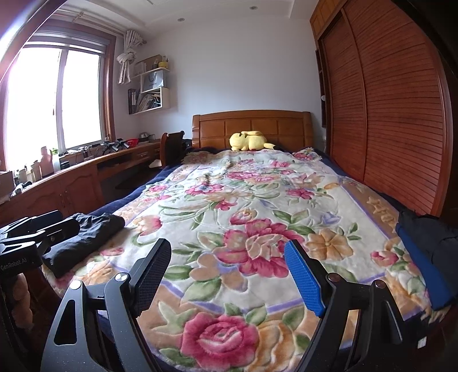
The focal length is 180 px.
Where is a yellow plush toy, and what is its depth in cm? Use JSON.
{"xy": [244, 141], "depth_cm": 170.7}
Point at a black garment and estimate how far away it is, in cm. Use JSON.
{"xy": [96, 230], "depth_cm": 53.4}
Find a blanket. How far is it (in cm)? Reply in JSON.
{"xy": [228, 308], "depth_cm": 24.0}
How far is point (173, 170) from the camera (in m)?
1.432
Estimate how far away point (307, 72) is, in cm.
154.2
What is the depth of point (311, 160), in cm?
144.9
